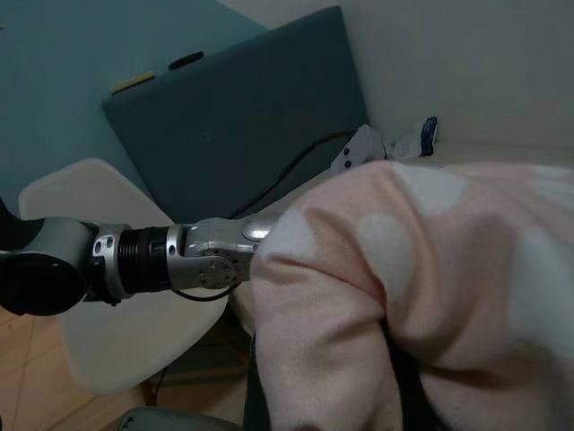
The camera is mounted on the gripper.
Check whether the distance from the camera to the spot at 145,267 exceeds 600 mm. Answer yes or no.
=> No
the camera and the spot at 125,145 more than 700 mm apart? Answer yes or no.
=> Yes
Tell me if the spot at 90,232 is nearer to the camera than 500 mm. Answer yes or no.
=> Yes
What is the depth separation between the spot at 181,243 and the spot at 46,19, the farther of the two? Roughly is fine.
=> Roughly 651 mm.
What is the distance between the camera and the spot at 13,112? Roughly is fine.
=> Around 966 mm.
